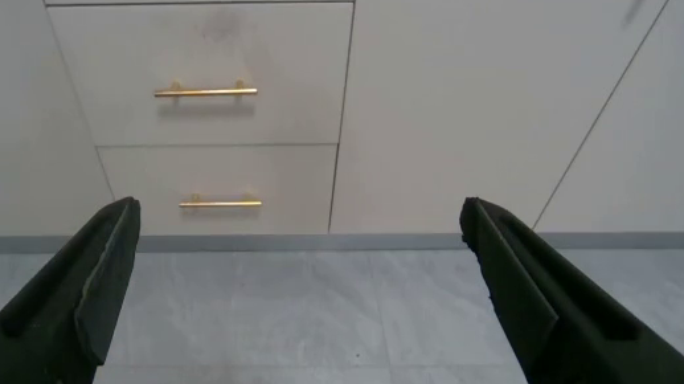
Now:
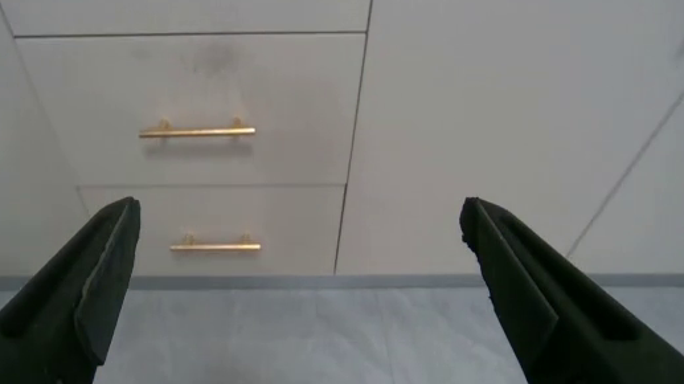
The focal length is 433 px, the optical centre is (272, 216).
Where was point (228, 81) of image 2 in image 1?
[233, 46]
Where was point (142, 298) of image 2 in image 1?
[151, 260]
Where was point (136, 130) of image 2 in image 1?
[152, 90]
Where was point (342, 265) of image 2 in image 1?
[336, 222]
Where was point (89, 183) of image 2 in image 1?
[106, 143]
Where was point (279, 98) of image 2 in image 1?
[278, 62]
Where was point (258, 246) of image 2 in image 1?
[260, 203]
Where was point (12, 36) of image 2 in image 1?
[45, 5]
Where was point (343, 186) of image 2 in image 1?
[336, 147]
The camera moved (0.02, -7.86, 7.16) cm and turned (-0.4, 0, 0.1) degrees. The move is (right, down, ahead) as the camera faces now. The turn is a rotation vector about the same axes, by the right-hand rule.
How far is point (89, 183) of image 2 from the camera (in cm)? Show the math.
Same point in image 1: (106, 143)
Lens distortion: small
Without the rotation = (106, 143) rotated by (0.4, 0, -0.1) degrees = (106, 140)
Shift in y = 140 - 183 = -43 px
Pixels from centre = 140 - 216 = -76 px
Depth = (focal length * move down - pixels from centre * move ahead) / shift = (433 * (-7.86) - (-76) * 7.16) / (-43) = (-3403.38 - (-544.16)) / (-43) = -2859.22 / (-43) = 66.5 cm
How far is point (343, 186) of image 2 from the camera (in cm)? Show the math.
Same point in image 1: (336, 147)
Lens distortion: small
Without the rotation = (336, 147) rotated by (0.4, 0, -0.1) degrees = (336, 144)
Shift in y = 144 - 186 = -42 px
Pixels from centre = 144 - 216 = -72 px
Depth = (focal length * move down - pixels from centre * move ahead) / shift = (433 * (-7.86) - (-72) * 7.16) / (-42) = (-3403.38 - (-515.52)) / (-42) = -2887.86 / (-42) = 68.8 cm
